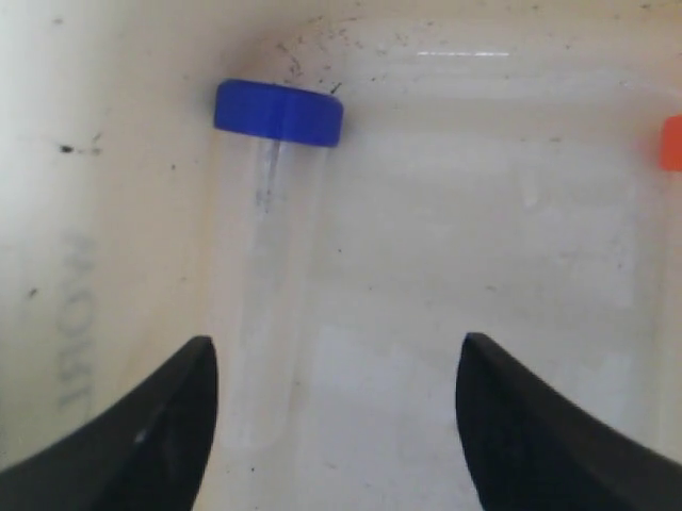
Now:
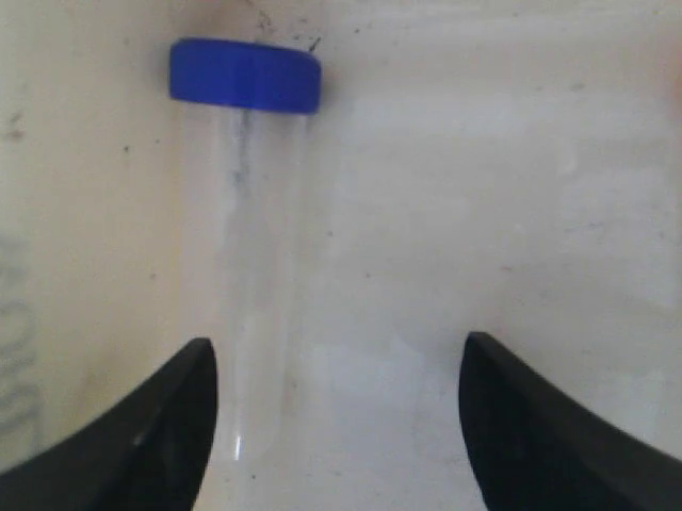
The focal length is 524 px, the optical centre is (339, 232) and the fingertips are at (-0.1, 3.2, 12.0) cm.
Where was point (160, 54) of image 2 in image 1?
[209, 90]
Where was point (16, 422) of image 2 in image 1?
[73, 397]
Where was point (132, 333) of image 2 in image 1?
[166, 326]
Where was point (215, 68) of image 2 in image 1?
[255, 107]
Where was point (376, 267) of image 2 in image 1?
[376, 280]
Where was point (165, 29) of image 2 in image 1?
[216, 69]
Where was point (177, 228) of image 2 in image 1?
[208, 238]
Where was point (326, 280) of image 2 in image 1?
[332, 290]
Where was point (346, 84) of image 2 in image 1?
[362, 124]
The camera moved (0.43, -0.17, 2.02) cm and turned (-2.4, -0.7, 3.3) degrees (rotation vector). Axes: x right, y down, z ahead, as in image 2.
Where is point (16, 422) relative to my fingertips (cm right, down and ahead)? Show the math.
Same point in image 1: (73, 397)
Lens distortion: small
Without the rotation = (73, 397) rotated by (2.4, 0.7, -3.3) degrees = (93, 387)
Parallax in x = 93 - 16 = 77 px
Pixels from centre = 93 - 339 = -246 px
Depth = (focal length * move right - pixels from centre * move ahead) / parallax = (524 * 0.43 - (-246) * 2.02) / 77 = (225.32 - (-496.92)) / 77 = 722.24 / 77 = 9.4 cm
Right of the camera = (x - centre x) * depth / focal length = (16 - 339) * 9.4 / 524 = -5.8 cm
Down from the camera = (y - centre y) * depth / focal length = (422 - 232) * 9.4 / 524 = 3.4 cm
Offset = (right, down, depth) - fingertips = (-5.8, 3.4, 9.4) - (-0.1, 3.2, 12.0) = (-5.7, 0.2, -2.6) cm
Would closing now pinch that exact spot? no
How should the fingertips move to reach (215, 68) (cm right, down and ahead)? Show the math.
Same point in image 1: (255, 107)
Lens distortion: small
Without the rotation = (255, 107) rotated by (2.4, 0.7, -3.3) degrees = (253, 89)
Parallax in x = 253 - 215 = 38 px
Pixels from centre = 253 - 339 = -86 px
Depth = (focal length * move right - pixels from centre * move ahead) / parallax = (524 * 0.43 - (-86) * 2.02) / 38 = (225.32 - (-173.72)) / 38 = 399.04 / 38 = 10.5 cm
Right of the camera = (x - centre x) * depth / focal length = (215 - 339) * 10.5 / 524 = -2.5 cm
Down from the camera = (y - centre y) * depth / focal length = (68 - 232) * 10.5 / 524 = -3.3 cm
Offset = (right, down, depth) - fingertips = (-2.5, -3.3, 10.5) - (-0.1, 3.2, 12.0) = (-2.4, -6.5, -1.5) cm
Would closing now pinch that exact spot? no
